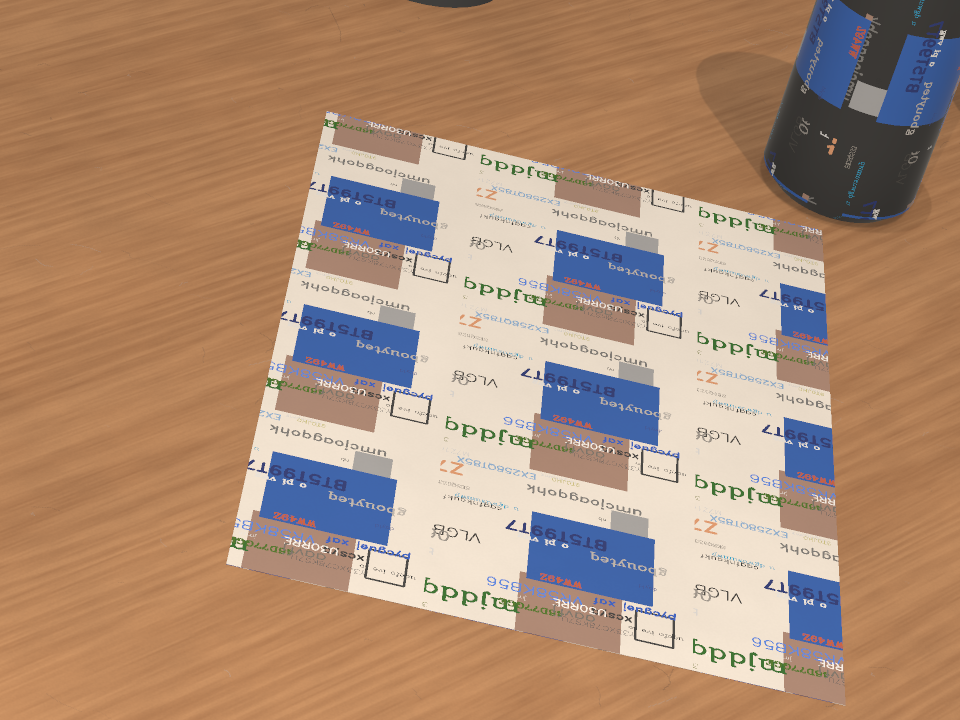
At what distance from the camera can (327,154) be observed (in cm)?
118.9

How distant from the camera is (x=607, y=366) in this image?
3.657ft

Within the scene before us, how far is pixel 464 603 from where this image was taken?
0.984 meters

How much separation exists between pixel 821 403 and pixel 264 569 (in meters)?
0.258

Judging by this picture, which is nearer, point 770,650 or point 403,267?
point 770,650

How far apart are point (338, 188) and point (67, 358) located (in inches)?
6.71

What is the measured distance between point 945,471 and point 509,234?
0.642 ft

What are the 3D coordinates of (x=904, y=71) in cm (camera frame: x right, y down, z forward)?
(17.0, -11.6, 119.4)

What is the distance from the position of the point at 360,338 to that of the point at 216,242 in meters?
0.072

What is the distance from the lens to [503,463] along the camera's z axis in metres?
1.051

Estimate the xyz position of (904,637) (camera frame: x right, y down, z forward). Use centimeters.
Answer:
(14.6, 9.5, 102.5)

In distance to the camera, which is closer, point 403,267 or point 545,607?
point 545,607

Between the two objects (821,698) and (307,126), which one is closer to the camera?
(821,698)

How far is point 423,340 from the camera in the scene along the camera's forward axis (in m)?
1.100

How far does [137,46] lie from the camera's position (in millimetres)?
1222

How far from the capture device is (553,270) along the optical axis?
3.803 ft

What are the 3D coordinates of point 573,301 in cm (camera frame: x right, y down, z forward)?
(3.6, -2.2, 114.5)

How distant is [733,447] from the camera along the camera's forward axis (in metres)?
1.092

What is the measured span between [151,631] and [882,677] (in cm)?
24.9

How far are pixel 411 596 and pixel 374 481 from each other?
0.059m

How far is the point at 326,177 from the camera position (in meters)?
1.175
